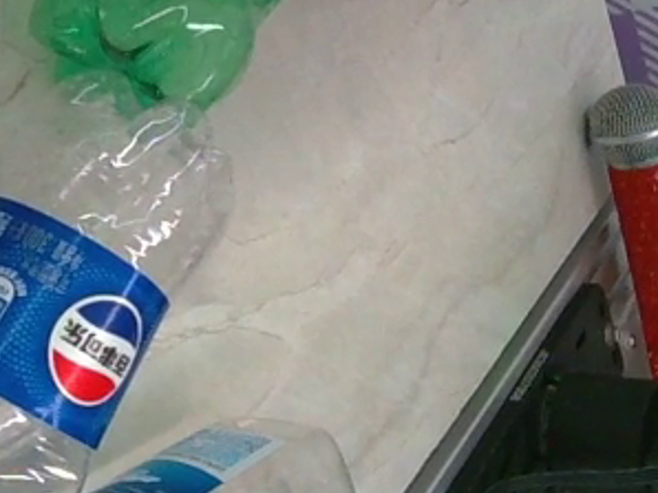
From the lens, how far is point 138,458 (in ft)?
0.930

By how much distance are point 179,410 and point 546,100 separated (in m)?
0.321

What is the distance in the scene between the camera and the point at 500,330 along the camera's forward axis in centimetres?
47.2

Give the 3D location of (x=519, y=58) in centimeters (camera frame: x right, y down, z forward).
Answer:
(10.8, -10.7, 49.8)

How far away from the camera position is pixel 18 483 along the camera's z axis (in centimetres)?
19.4

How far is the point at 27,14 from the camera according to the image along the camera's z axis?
250 mm

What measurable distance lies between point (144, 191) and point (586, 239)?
404 millimetres

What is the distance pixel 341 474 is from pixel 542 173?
0.955ft

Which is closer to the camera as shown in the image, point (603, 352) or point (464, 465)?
point (464, 465)

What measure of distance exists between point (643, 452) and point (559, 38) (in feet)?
0.815

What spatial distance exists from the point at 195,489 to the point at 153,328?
0.054 metres

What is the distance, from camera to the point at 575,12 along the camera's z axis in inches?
22.05

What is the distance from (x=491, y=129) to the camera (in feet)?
1.543

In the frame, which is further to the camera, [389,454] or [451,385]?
[451,385]

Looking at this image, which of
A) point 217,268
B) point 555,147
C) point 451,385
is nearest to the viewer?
point 217,268

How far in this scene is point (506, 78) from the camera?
0.485m

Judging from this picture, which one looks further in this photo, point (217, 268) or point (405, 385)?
point (405, 385)

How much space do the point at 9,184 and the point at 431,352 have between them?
234mm

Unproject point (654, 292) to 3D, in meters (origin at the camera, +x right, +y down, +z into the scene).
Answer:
(0.208, 0.029, 0.583)

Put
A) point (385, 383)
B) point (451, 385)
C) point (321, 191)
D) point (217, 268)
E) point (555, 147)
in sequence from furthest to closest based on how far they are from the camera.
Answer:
point (555, 147), point (451, 385), point (385, 383), point (321, 191), point (217, 268)

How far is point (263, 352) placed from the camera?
1.083 feet

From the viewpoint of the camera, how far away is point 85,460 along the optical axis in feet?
0.680

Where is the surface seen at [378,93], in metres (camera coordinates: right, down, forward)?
(0.022, -0.069, 0.390)
